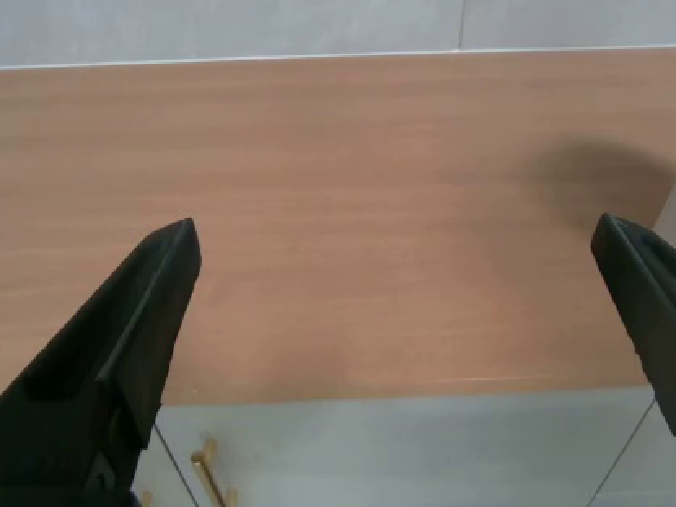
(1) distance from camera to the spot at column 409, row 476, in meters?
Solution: Estimated at 0.449 m.
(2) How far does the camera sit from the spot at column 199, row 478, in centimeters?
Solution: Depth: 43.5 cm.
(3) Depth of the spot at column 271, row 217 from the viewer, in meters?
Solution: Roughly 0.505 m from the viewpoint.
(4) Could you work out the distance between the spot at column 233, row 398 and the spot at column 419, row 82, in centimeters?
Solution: The distance is about 56.8 cm.
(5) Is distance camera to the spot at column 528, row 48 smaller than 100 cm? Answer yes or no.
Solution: Yes
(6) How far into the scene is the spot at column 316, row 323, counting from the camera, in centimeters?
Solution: I'd estimate 39.7 cm.
